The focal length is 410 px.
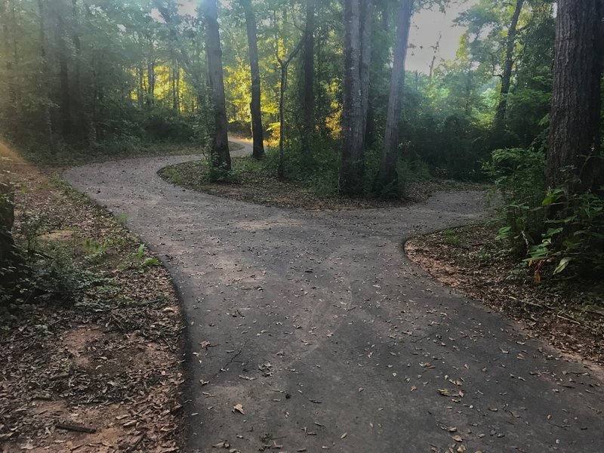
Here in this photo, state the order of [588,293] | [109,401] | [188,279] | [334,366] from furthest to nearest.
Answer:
[188,279] → [588,293] → [334,366] → [109,401]

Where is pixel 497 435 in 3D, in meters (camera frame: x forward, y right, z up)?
(2.85, 1.37, -1.46)

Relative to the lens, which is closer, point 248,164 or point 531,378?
point 531,378

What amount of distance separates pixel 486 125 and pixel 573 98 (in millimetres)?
17056

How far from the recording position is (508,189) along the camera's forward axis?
6488 mm

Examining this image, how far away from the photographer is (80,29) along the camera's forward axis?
19875mm

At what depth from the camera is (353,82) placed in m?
11.8

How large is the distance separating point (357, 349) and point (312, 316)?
807 mm

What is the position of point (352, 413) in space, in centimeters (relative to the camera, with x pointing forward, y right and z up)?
(307, 38, -141)

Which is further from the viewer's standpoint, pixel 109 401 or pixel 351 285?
pixel 351 285

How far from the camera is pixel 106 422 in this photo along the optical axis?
2896 mm

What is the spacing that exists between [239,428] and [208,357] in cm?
99

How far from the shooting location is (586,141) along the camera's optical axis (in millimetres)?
5316

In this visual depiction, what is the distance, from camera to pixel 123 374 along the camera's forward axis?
3438 millimetres

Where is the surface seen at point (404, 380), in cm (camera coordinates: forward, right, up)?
(348, 88, -132)

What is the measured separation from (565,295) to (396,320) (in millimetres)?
2059

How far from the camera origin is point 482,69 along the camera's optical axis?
1143 inches

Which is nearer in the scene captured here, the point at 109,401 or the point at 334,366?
the point at 109,401

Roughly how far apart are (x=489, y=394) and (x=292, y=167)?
13451 mm

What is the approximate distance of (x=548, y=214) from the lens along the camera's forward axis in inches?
220

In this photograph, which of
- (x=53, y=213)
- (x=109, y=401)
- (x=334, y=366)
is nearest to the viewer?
(x=109, y=401)

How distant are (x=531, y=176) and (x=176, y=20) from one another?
648 inches

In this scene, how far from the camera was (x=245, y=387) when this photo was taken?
3.35m
